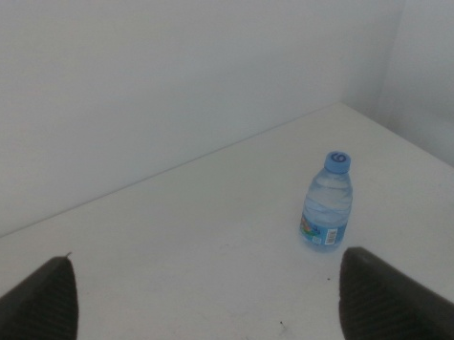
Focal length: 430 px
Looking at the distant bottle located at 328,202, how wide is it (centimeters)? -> 6.1 centimeters.
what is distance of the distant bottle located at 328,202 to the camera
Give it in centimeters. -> 57.4 centimeters.
